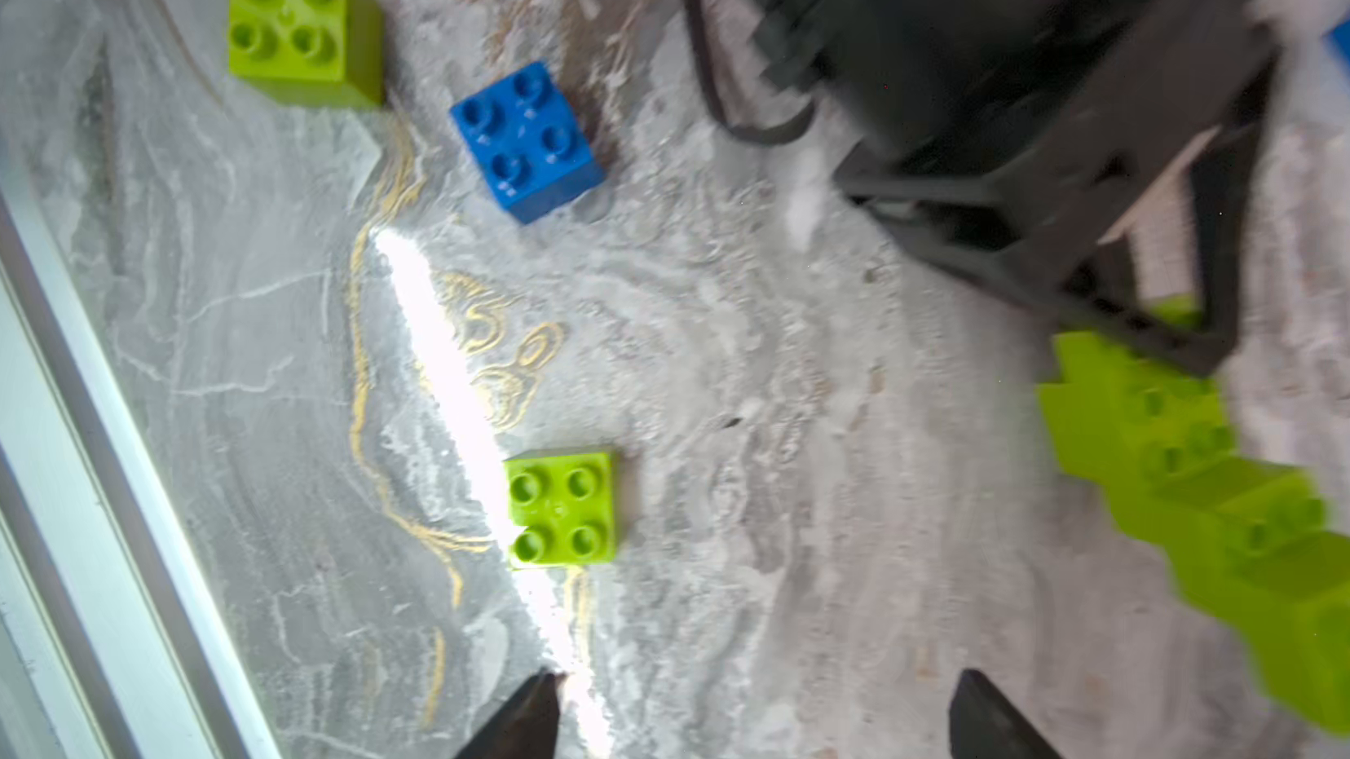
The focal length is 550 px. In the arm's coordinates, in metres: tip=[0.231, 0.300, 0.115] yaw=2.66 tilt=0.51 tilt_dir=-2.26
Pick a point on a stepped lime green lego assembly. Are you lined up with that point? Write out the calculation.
Stepped lime green lego assembly: at (1341, 617)
Where the gripper would land: (716, 556)
Gap right in the picture ~ 0.135 m
Gap up in the picture ~ 0.005 m, after correcting for the viewing angle (in raw pixels, the point is below the landing spot)
Picture right, in the arm's axes = (cos(yaw), sin(yaw)) = (cos(2.66), sin(2.66)) = (-0.886, 0.463)
Picture up, in the arm's axes = (-sin(yaw), cos(yaw)) = (-0.463, -0.886)
Move = gap right * picture right + gap up * picture up = 0.135 * (-0.886, 0.463) + 0.005 * (-0.463, -0.886) = (-0.122, 0.058) m
New position = tip + move = (0.231, 0.300) + (-0.122, 0.058) = (0.109, 0.358) m
Length of the move = sqrt((-0.122)**2 + 0.058**2) = 0.135 m
Lined up (within 0.02 m)? 0.135 >= 0.02, so no
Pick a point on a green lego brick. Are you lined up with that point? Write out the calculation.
Green lego brick: at (302, 37)
Where the gripper would land: (716, 556)
Gap right in the picture ~ -0.123 m
Gap up in the picture ~ 0.145 m
Picture right, in the arm's axes = (cos(yaw), sin(yaw)) = (cos(2.66), sin(2.66)) = (-0.886, 0.463)
Picture up, in the arm's axes = (-sin(yaw), cos(yaw)) = (-0.463, -0.886)
Move = gap right * picture right + gap up * picture up = -0.123 * (-0.886, 0.463) + 0.145 * (-0.463, -0.886) = (0.042, -0.185) m
New position = tip + move = (0.231, 0.300) + (0.042, -0.185) = (0.273, 0.115) m
Length of the move = sqrt(0.042**2 + (-0.185)**2) = 0.190 m
Lined up (within 0.02 m)? 0.190 >= 0.02, so no
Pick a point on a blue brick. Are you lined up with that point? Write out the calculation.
Blue brick: at (514, 121)
Where the gripper would land: (716, 556)
Gap right in the picture ~ -0.064 m
Gap up in the picture ~ 0.127 m
Picture right, in the arm's axes = (cos(yaw), sin(yaw)) = (cos(2.66), sin(2.66)) = (-0.886, 0.463)
Picture up, in the arm's axes = (-sin(yaw), cos(yaw)) = (-0.463, -0.886)
Move = gap right * picture right + gap up * picture up = -0.064 * (-0.886, 0.463) + 0.127 * (-0.463, -0.886) = (-0.002, -0.142) m
New position = tip + move = (0.231, 0.300) + (-0.002, -0.142) = (0.229, 0.158) m
Length of the move = sqrt((-0.002)**2 + (-0.142)**2) = 0.142 m
Lined up (within 0.02 m)? 0.142 >= 0.02, so no
